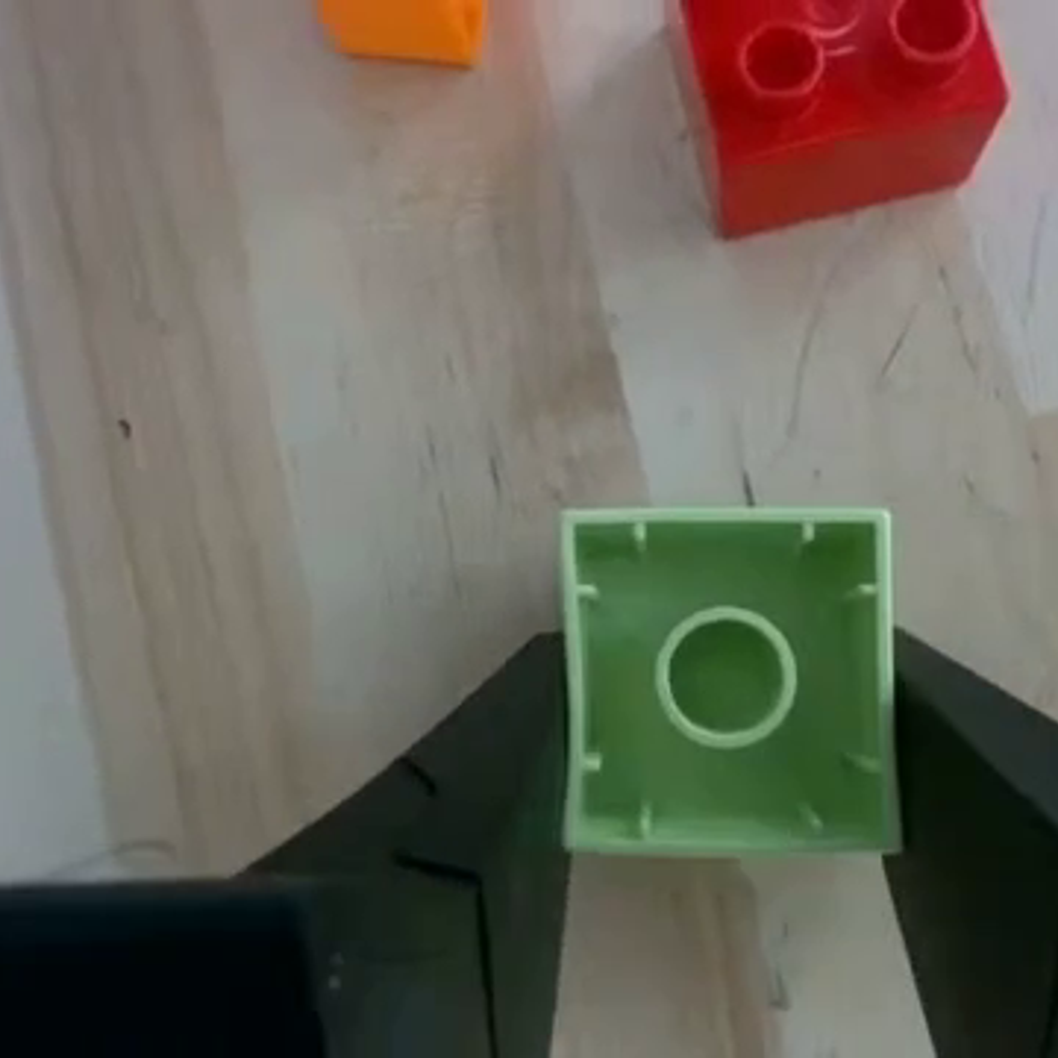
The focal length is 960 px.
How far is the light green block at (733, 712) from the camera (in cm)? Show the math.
Physical size ≈ 3.2 cm
Opposite edges: (733, 509), (733, 853)
Size in the image = 853 − 509 = 344 px
Depth = focal length × physical size / size in the image = 960 × 3.2 / 344 = 8.9 cm
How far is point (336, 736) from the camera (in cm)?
11.2
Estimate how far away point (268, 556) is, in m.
0.116
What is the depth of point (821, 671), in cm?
9.2
